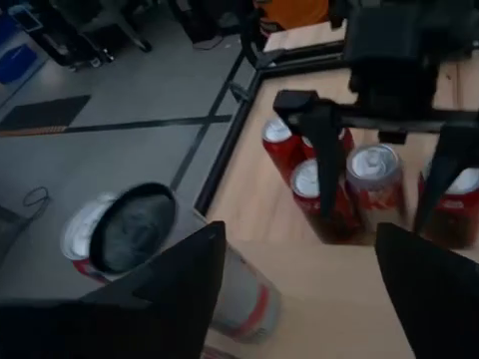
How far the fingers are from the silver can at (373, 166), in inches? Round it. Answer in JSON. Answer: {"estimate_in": 10}
